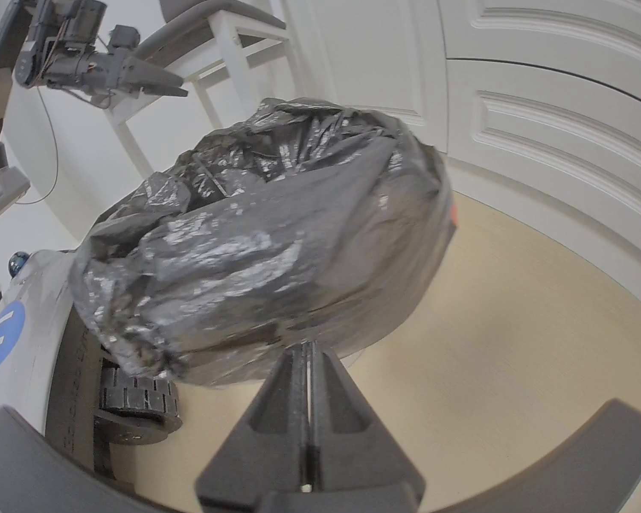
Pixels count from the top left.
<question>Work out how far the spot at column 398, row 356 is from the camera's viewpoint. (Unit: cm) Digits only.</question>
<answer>26.0</answer>
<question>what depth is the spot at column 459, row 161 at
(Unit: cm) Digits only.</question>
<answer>36.5</answer>
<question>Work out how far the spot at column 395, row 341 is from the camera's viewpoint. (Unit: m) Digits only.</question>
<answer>0.275</answer>
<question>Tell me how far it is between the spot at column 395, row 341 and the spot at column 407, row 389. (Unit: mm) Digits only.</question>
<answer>62</answer>
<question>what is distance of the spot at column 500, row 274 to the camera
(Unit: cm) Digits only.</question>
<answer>28.4</answer>
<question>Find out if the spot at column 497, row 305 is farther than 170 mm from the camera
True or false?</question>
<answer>true</answer>
